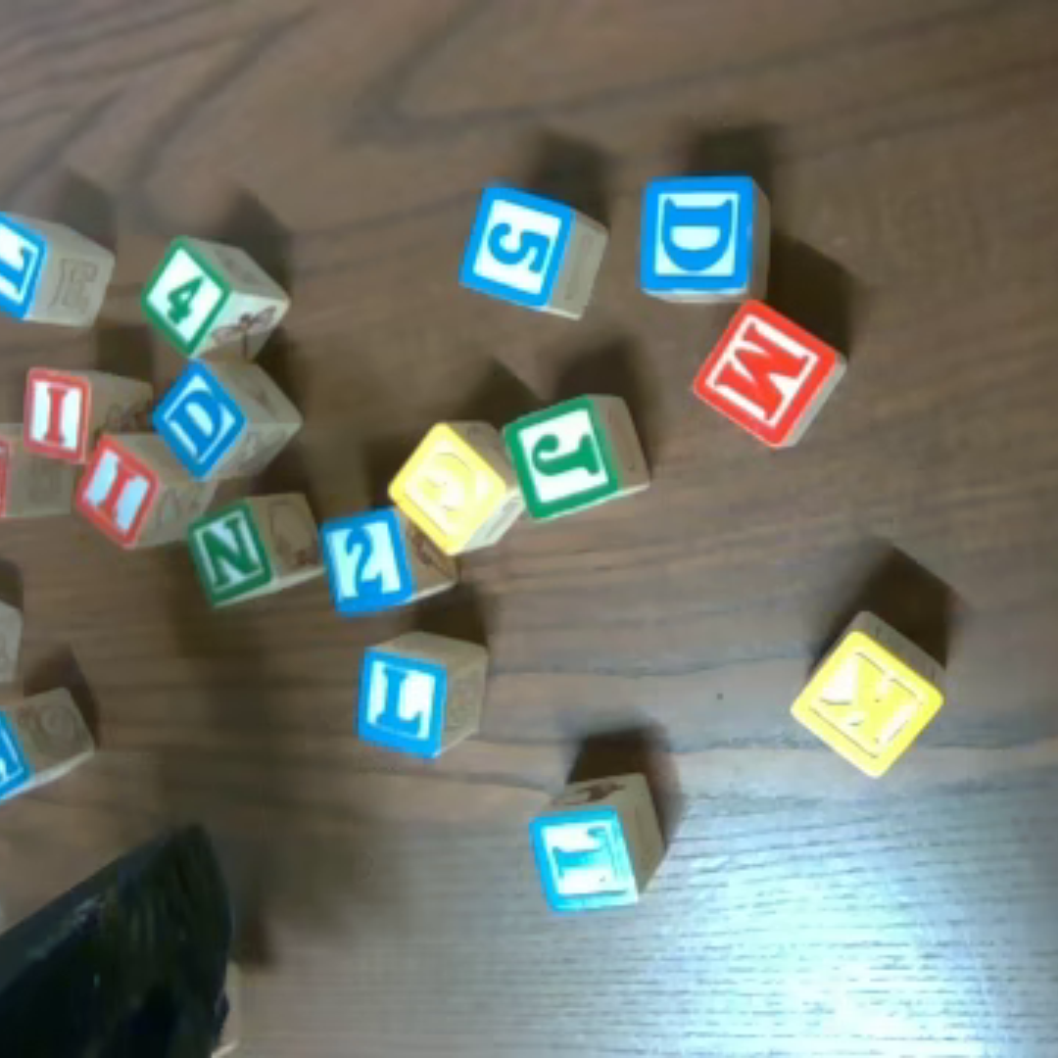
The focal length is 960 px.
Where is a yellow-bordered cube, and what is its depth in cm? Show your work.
Location: (865, 706)
Edges: (824, 658), (917, 730)
Size in the image = √((917 − 824)² + (730 − 658)²) = 118 px
True size ≈ 3.1 cm
Distance = focal length × true size ÷ size in the image = 960 × 3.1 ÷ 118 = 25.2 cm
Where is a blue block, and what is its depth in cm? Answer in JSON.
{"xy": [4, 280], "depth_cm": 34.1}
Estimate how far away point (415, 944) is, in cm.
34.8
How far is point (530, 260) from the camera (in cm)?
27.5
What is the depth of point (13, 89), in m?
0.369
